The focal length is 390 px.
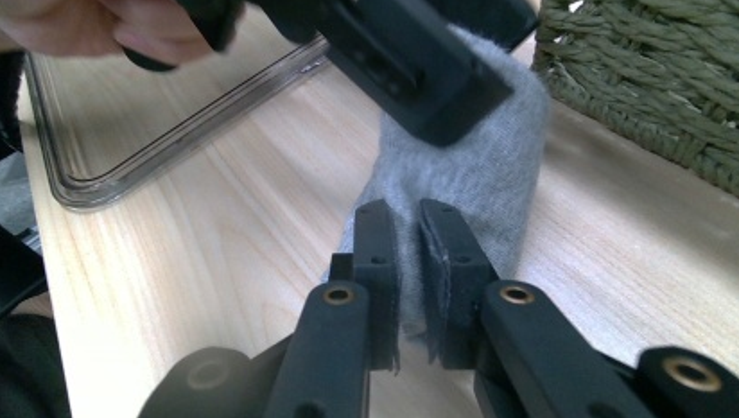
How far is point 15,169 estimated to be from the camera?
1.34 metres

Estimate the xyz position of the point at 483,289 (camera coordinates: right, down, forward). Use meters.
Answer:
(0.021, 0.015, 0.072)

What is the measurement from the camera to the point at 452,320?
7.4 cm

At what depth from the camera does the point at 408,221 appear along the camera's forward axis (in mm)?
95

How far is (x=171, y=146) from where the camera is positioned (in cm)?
18.1

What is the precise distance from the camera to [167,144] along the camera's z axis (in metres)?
0.18

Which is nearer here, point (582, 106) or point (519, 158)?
point (519, 158)

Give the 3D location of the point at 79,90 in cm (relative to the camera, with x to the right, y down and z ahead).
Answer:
(-17.4, -7.1, 23.1)

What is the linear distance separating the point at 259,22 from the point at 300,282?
168 mm

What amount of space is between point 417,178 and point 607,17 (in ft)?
0.26

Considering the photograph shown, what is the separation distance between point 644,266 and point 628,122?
0.159 ft

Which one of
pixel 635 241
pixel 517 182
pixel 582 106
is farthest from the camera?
pixel 582 106

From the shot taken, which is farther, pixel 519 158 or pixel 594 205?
pixel 594 205

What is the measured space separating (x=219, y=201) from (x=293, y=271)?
0.164ft

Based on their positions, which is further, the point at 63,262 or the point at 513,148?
the point at 63,262

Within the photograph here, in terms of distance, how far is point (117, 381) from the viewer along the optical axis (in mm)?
129

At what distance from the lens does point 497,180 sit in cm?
9.2

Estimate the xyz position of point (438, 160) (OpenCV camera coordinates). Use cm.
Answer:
(1.7, -1.2, 9.4)

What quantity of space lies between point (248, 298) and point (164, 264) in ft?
0.14

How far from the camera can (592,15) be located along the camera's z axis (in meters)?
0.12

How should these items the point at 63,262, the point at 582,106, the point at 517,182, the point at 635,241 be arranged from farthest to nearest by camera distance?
the point at 63,262
the point at 582,106
the point at 635,241
the point at 517,182

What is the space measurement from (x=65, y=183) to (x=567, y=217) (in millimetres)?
216

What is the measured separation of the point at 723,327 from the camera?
0.325ft
